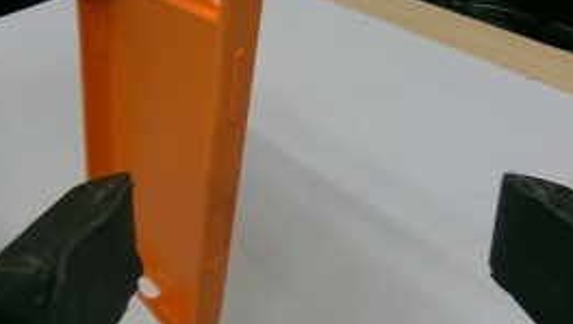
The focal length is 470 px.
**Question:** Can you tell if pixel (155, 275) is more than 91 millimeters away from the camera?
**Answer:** yes

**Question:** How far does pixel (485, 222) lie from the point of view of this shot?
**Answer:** roughly 263 millimeters

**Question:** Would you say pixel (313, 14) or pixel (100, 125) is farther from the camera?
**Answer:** pixel (313, 14)

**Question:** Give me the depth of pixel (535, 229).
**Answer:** roughly 83 millimeters

